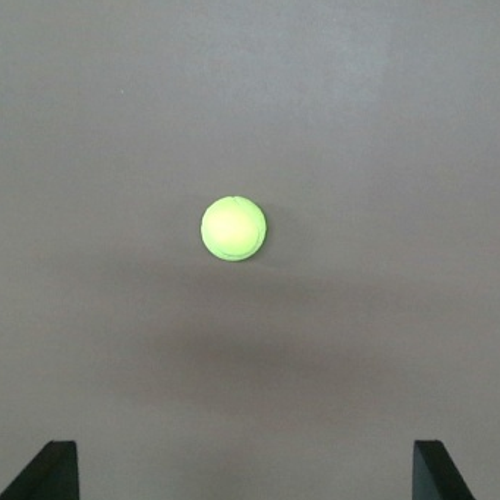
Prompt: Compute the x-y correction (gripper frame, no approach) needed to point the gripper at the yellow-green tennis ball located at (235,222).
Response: 1.5 inches left, 1.6 inches up

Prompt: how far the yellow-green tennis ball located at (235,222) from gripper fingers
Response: 16.0 inches

